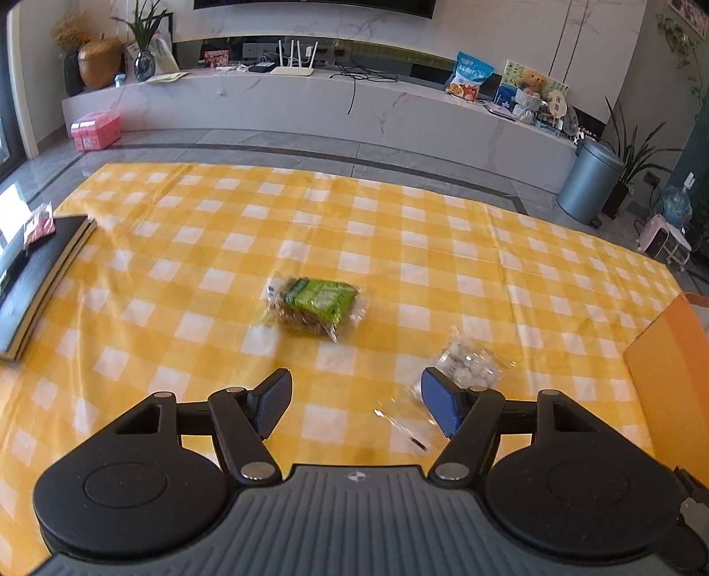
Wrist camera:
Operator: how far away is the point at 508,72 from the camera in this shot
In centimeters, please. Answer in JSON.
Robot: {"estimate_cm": 125.6}
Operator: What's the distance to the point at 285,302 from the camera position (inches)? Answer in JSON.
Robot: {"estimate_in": 9.8}
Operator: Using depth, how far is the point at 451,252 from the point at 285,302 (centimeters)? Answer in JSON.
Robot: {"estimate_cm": 20.5}
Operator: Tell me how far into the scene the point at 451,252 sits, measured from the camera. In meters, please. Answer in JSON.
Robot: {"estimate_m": 0.362}
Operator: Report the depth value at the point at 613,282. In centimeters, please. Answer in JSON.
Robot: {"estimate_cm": 38.9}
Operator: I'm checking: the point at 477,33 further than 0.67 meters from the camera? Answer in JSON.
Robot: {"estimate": true}
